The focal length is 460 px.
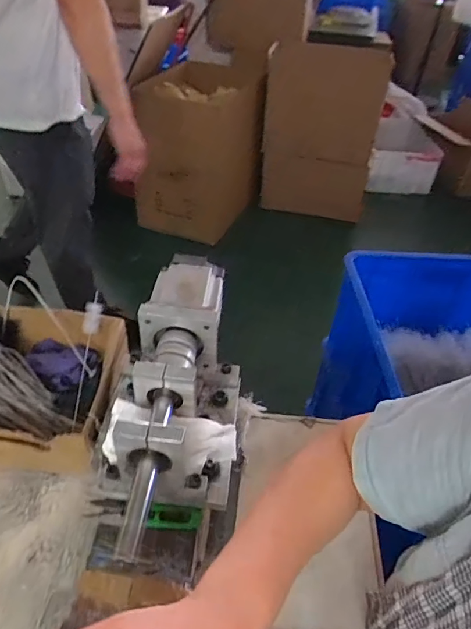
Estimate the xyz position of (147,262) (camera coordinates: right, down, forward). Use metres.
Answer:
(-0.356, -0.209, 1.856)

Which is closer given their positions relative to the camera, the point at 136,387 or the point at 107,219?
the point at 136,387

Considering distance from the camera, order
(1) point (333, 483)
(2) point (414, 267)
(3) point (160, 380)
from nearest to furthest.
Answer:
(1) point (333, 483) < (3) point (160, 380) < (2) point (414, 267)

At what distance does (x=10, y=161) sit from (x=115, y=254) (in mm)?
540

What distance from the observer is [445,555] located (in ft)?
0.913

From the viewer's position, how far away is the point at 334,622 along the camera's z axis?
44.0 cm

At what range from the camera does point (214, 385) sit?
55.3cm

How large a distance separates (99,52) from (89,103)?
7.43 inches

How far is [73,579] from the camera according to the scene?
18.09 inches

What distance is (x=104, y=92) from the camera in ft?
3.577

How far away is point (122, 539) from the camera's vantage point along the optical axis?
1.160 ft

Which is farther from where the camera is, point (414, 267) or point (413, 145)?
point (413, 145)

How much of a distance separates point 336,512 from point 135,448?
0.581 ft

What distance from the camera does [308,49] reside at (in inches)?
75.15

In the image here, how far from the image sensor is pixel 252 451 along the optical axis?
0.571m

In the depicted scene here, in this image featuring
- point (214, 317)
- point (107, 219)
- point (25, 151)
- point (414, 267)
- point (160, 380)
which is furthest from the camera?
point (107, 219)

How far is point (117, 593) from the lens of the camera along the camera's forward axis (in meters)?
0.410

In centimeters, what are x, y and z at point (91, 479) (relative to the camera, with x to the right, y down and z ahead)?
(-14.7, 16.8, 46.6)

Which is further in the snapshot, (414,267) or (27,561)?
(414,267)

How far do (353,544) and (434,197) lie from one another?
2.437m

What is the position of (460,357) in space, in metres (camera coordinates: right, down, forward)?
(0.466, 0.088, 0.944)

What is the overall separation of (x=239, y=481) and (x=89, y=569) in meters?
0.185

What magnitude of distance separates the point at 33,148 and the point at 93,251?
1.640ft
